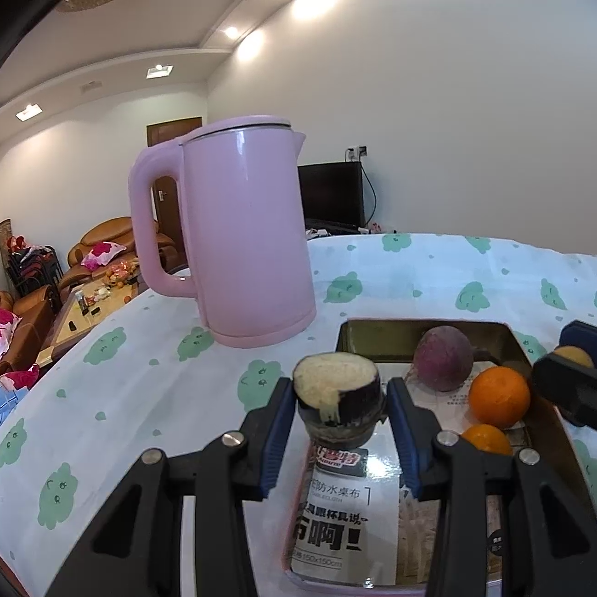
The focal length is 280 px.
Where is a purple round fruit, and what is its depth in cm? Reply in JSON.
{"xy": [444, 353], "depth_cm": 19.4}
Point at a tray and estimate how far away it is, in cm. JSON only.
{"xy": [383, 340], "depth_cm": 24.6}
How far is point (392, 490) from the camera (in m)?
0.143
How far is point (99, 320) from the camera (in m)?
1.001
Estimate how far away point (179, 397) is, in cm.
21.5
